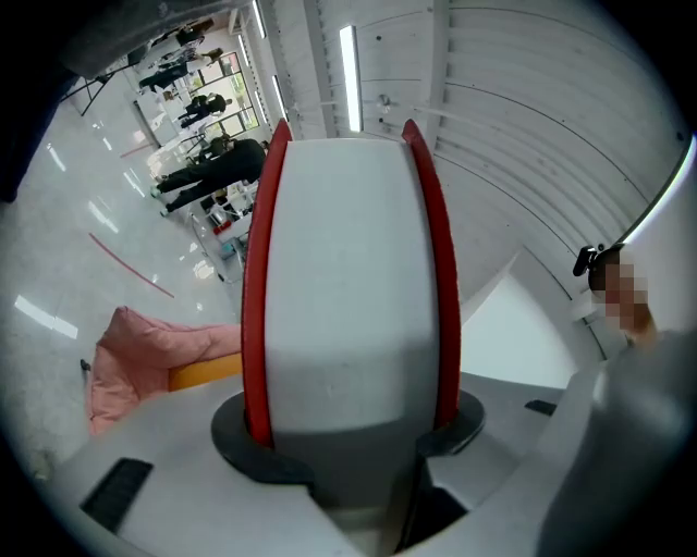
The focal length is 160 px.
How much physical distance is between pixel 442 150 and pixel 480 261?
4.235 feet

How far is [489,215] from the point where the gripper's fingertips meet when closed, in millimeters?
1924

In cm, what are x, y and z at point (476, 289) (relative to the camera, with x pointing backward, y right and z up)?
(-183.2, 165.4, -11.8)

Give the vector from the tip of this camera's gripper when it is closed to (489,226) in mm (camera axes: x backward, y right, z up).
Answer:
(-1216, 1410, 600)

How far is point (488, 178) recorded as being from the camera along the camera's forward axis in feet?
3.58

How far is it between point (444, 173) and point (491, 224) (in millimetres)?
736

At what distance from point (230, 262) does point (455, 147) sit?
357.2 centimetres

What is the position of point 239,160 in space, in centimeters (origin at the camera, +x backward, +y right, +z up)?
(-148.0, -129.3, 142.5)

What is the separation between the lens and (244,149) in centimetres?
144.0

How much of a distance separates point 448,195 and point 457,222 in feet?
1.09

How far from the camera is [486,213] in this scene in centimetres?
129.2

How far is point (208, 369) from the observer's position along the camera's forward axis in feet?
1.60

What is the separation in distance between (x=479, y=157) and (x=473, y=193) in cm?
36.0

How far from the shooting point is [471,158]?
3.677ft

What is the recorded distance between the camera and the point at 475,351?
747 mm

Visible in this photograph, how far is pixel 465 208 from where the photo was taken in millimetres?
1477

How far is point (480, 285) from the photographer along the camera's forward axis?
1744 millimetres

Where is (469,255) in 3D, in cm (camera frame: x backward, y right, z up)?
(-171.3, 145.2, 31.0)

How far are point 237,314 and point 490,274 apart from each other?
10.606ft

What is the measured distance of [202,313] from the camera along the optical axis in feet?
4.54
